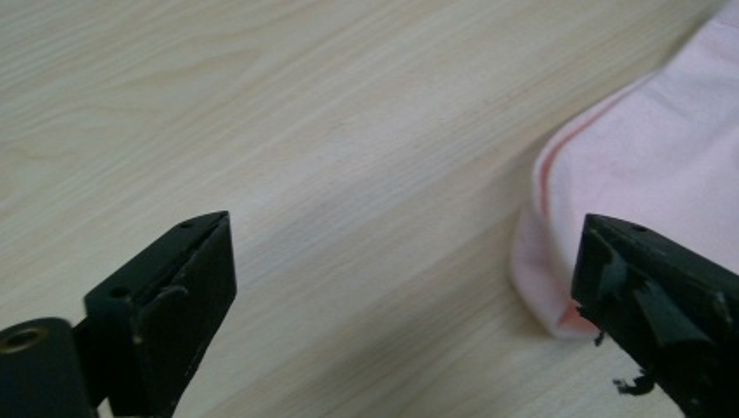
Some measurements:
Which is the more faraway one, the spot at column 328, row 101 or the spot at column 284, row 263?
the spot at column 328, row 101
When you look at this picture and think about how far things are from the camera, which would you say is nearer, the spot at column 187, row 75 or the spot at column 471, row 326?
the spot at column 471, row 326
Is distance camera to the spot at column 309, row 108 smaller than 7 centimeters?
no
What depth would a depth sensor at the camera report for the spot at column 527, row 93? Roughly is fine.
17 centimeters
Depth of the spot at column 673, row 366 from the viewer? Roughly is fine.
7 centimeters
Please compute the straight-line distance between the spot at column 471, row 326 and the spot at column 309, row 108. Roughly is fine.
12 centimeters
